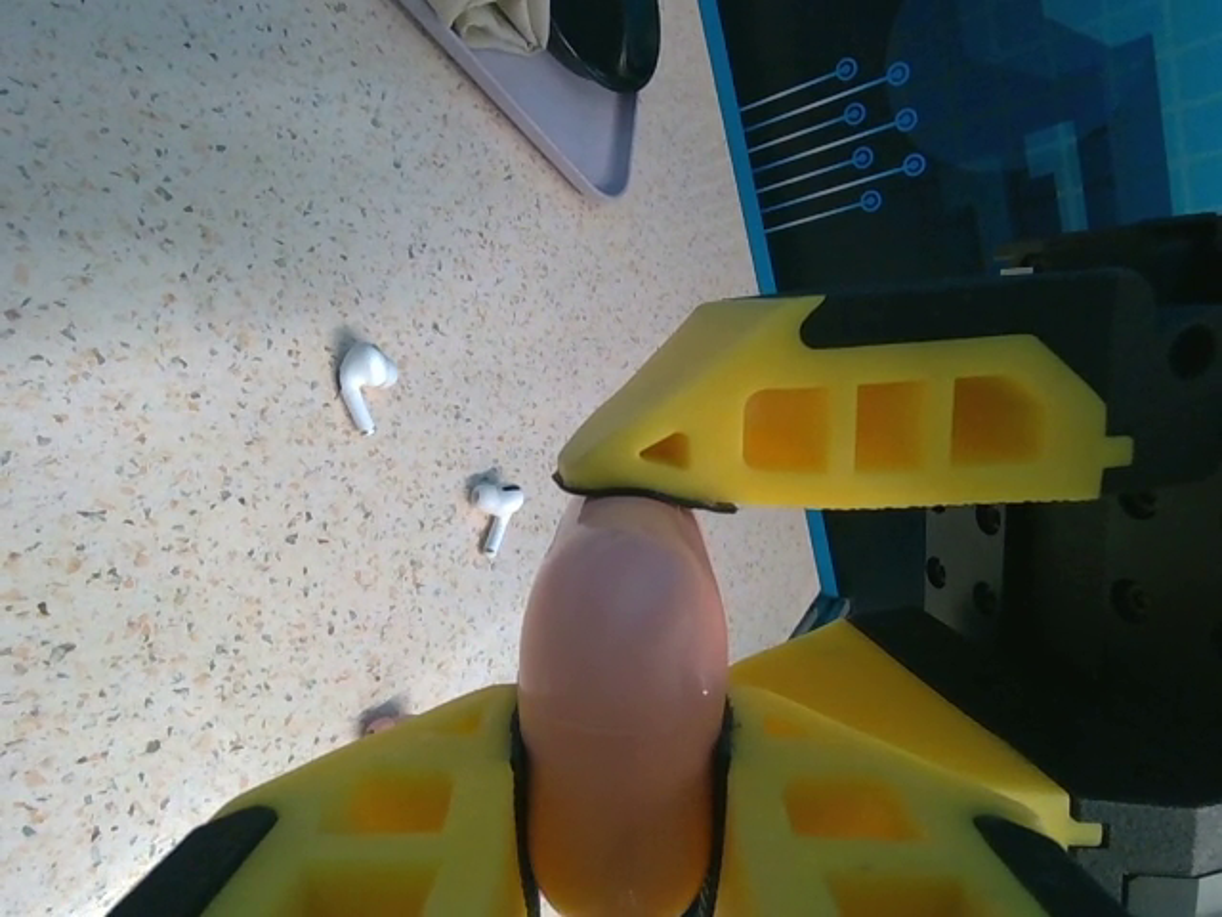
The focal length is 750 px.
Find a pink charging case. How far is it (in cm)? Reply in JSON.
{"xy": [621, 633], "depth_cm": 6.8}
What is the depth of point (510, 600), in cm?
33.1
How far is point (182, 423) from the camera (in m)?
0.221
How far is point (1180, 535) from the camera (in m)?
0.099
